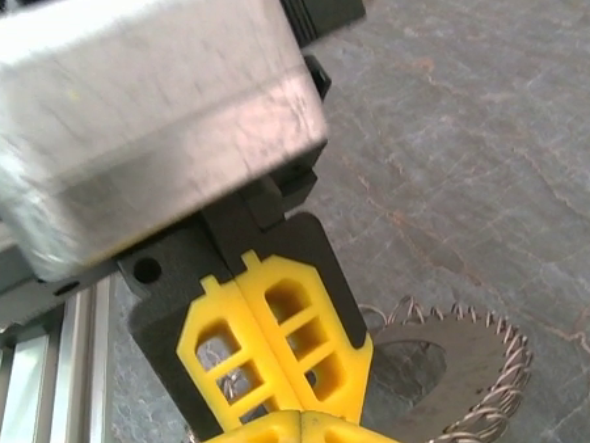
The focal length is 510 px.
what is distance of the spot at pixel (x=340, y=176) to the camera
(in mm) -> It's about 364 millimeters away.
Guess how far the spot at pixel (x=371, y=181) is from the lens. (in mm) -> Depth: 354 millimeters.
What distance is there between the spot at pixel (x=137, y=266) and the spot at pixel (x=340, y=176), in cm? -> It's about 26.0 centimeters.
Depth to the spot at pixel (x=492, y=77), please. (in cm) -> 40.9 centimeters.
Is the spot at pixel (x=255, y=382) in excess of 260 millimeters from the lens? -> No
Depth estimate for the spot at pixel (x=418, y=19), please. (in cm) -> 49.8 centimeters from the camera.
